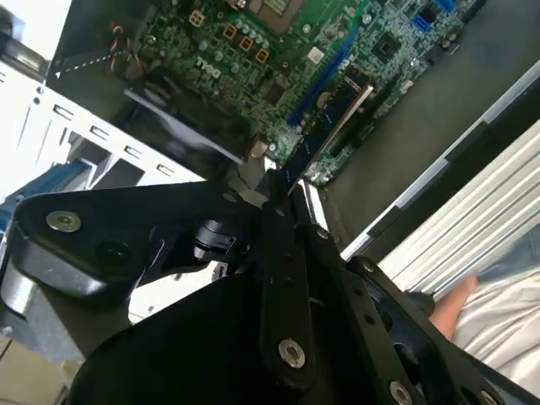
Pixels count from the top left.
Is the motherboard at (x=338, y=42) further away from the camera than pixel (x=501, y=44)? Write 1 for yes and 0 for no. 1
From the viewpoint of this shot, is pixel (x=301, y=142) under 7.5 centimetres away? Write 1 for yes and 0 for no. 0
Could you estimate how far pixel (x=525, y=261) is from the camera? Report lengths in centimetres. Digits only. 82.5
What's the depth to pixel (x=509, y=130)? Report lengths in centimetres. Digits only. 20.8
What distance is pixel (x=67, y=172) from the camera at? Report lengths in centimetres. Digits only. 33.2
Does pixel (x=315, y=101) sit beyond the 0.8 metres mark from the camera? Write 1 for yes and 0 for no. 0
